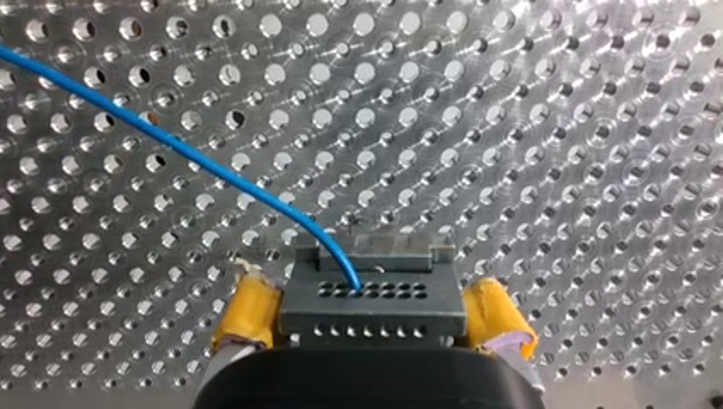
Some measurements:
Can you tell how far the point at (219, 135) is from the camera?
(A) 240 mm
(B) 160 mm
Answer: A
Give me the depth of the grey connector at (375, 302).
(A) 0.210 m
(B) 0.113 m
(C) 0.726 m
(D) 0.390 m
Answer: B
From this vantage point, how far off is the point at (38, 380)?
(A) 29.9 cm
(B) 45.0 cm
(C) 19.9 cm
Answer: A
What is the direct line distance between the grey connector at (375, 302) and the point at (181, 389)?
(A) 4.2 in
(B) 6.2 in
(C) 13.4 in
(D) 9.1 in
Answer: D
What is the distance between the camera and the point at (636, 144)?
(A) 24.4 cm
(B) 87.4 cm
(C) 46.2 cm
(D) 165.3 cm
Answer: A
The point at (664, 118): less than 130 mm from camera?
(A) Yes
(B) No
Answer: B
